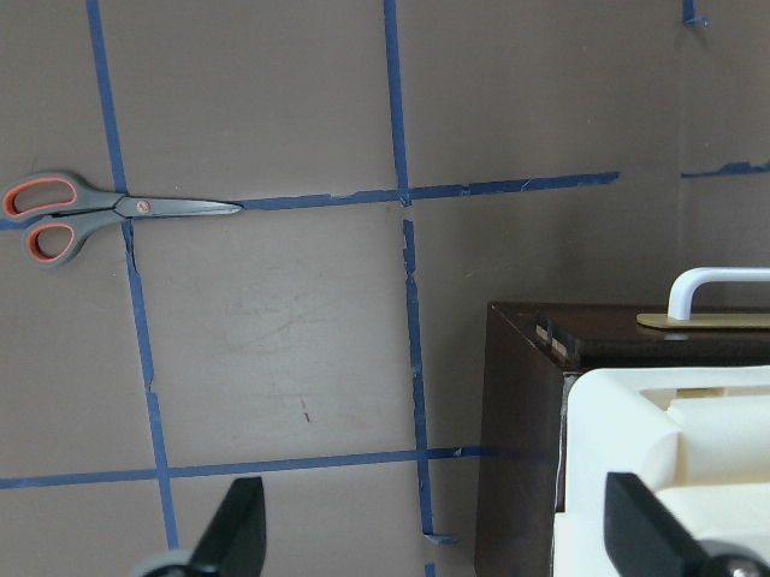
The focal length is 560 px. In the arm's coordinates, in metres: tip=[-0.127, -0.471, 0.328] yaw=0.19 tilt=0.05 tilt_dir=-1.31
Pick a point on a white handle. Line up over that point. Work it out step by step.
White handle: pixel (691, 279)
Spot straight below the gripper: (401, 294)
Error right in the picture: about 0.167 m
Error up in the picture: about 0.034 m
Picture right, in the arm's axes = (cos(yaw), sin(yaw)) = (cos(0.19), sin(0.19)) = (0.982, 0.189)
Picture up, in the arm's axes = (-sin(yaw), cos(yaw)) = (-0.189, 0.982)
Move = error right * picture right + error up * picture up = 0.167 * (0.982, 0.189) + 0.034 * (-0.189, 0.982) = (0.158, 0.065) m
New position = tip + move = (-0.127, -0.471) + (0.158, 0.065) = (0.031, -0.406) m
Length of the move = sqrt(0.158^2 + 0.065^2) = 0.171 m
Lined up to begin with (within 0.02 m)? 0.171 >= 0.02, so no
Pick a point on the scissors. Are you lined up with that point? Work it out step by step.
Scissors: pixel (70, 219)
Spot straight below the gripper: (401, 294)
Error right in the picture: about -0.284 m
Error up in the picture: about 0.070 m
Picture right, in the arm's axes = (cos(yaw), sin(yaw)) = (cos(0.19), sin(0.19)) = (0.982, 0.189)
Picture up, in the arm's axes = (-sin(yaw), cos(yaw)) = (-0.189, 0.982)
Move = error right * picture right + error up * picture up = -0.284 * (0.982, 0.189) + 0.070 * (-0.189, 0.982) = (-0.292, 0.015) m
New position = tip + move = (-0.127, -0.471) + (-0.292, 0.015) = (-0.419, -0.456) m
Length of the move = sqrt((-0.292)^2 + 0.015^2) = 0.292 m
Lined up (within 0.02 m)? 0.292 >= 0.02, so no
